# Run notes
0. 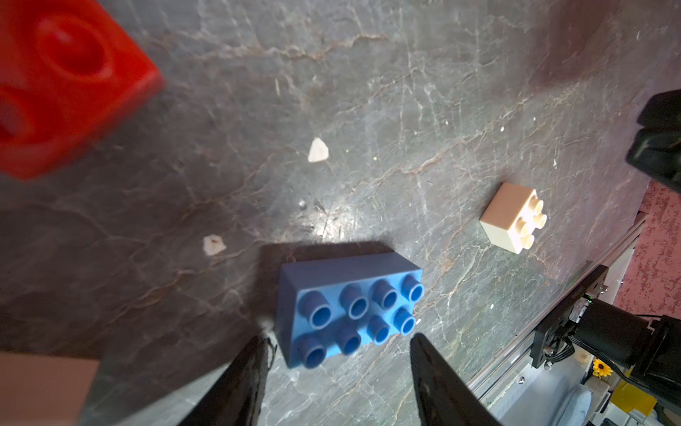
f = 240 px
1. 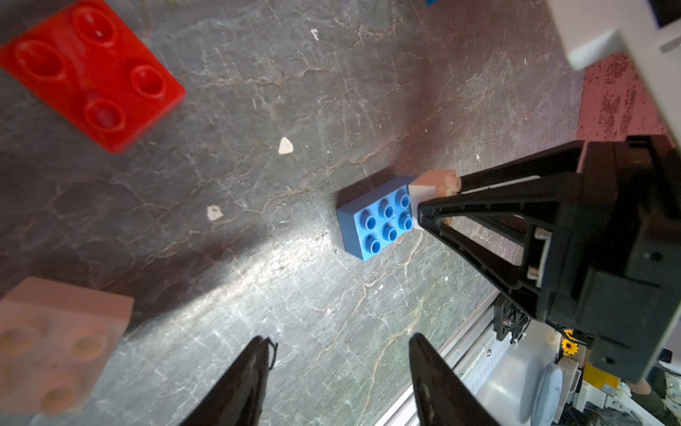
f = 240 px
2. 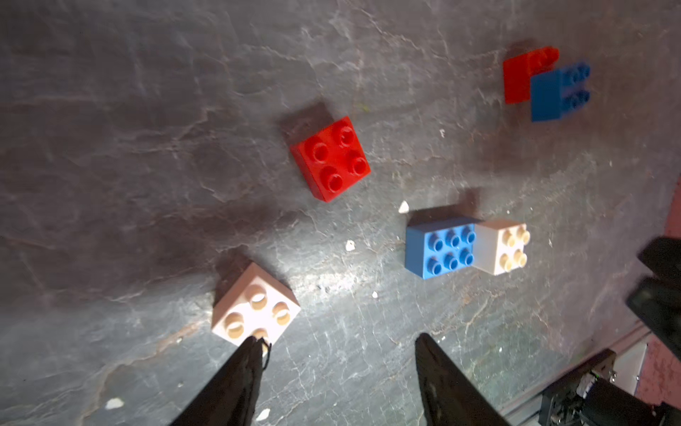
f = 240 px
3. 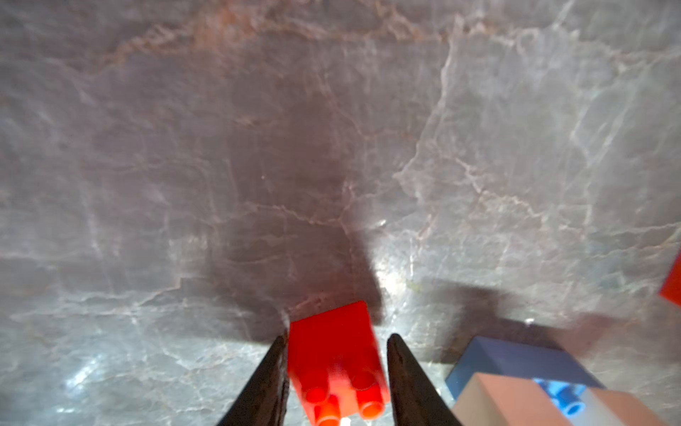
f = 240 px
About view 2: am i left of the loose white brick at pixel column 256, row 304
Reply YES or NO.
NO.
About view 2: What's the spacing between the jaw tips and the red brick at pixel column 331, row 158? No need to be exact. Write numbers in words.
Eight centimetres.
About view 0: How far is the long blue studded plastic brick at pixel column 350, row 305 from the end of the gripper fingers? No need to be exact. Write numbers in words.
Two centimetres.
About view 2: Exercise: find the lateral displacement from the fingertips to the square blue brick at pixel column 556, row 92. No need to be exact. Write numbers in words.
Right by fifteen centimetres.
